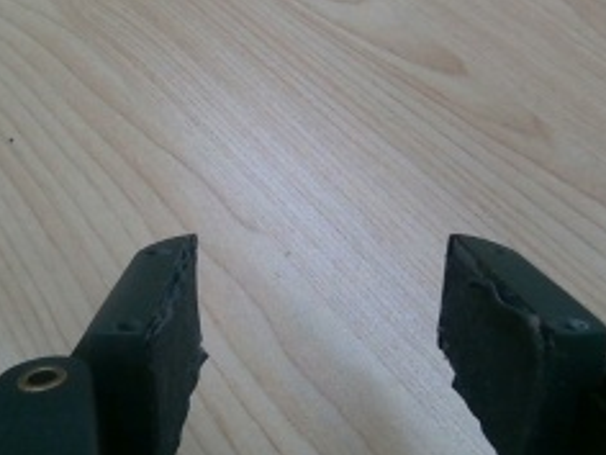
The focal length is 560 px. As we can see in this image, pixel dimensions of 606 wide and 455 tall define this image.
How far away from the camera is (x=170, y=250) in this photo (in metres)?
0.092

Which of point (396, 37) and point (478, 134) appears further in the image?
point (396, 37)

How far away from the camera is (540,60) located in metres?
0.202

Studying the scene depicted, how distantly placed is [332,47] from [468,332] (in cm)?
14.7

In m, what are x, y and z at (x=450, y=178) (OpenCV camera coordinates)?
(0.048, -0.016, 0.185)

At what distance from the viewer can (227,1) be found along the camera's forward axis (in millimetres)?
225

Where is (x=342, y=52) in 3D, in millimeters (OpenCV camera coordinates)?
(14, -65, 210)

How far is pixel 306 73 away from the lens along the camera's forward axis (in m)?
0.207

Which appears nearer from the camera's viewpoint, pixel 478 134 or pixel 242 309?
pixel 242 309

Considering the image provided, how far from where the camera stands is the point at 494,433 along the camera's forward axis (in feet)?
0.272

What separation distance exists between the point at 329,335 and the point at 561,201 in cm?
8.4

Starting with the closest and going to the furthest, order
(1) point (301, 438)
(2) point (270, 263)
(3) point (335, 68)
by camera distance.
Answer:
(1) point (301, 438) → (2) point (270, 263) → (3) point (335, 68)

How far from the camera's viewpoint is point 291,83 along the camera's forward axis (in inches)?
8.10

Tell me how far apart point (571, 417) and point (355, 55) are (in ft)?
0.535

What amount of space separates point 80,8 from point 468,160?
0.548 feet

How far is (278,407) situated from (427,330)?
0.049 m

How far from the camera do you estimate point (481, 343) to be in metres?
0.087

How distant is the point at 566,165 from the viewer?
184mm

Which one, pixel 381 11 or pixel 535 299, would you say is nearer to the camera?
pixel 535 299

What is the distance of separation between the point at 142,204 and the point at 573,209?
0.457ft

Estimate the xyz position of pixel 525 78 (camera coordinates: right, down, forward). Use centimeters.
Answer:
(7.7, -5.2, 20.0)

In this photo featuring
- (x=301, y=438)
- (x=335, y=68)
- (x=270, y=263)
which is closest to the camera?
(x=301, y=438)

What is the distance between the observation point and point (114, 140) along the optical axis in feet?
0.658
